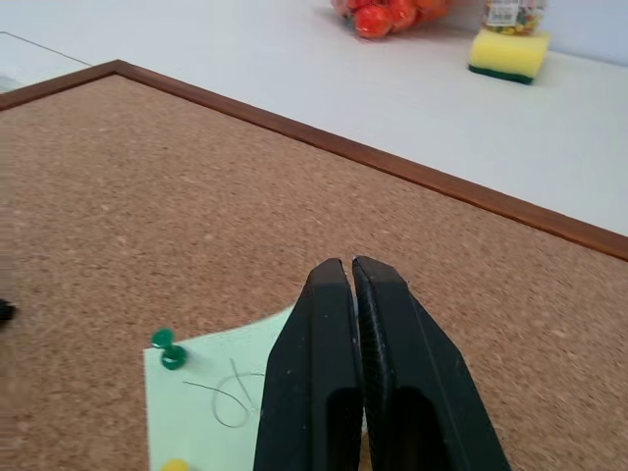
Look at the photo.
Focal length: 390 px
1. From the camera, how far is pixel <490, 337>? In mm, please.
About 141 millimeters.
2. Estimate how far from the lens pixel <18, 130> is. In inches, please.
It's about 8.9 inches away.
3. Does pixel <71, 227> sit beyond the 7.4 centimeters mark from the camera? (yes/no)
yes
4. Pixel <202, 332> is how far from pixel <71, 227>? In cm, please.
~8.4 centimeters
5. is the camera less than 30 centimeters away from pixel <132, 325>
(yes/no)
yes
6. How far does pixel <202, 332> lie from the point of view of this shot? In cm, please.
13.4 centimeters or so.
